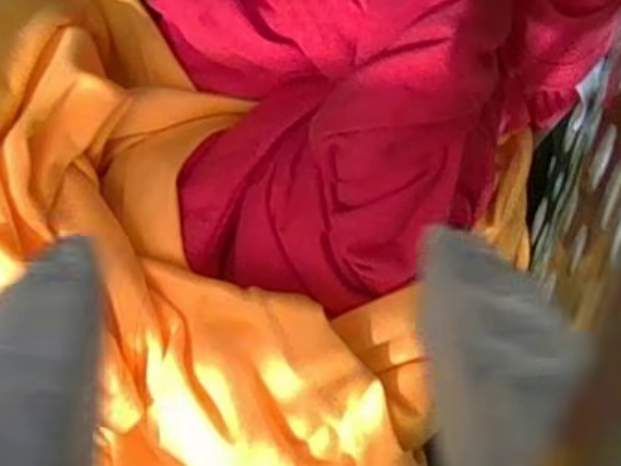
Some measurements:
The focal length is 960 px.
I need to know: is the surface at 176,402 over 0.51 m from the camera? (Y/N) N
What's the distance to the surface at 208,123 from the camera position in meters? 0.330 m
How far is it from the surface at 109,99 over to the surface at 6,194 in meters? 0.047 m
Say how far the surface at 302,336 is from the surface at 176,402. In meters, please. 0.048 m
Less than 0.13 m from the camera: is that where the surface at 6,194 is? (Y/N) N
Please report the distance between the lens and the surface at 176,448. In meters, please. 0.322 m
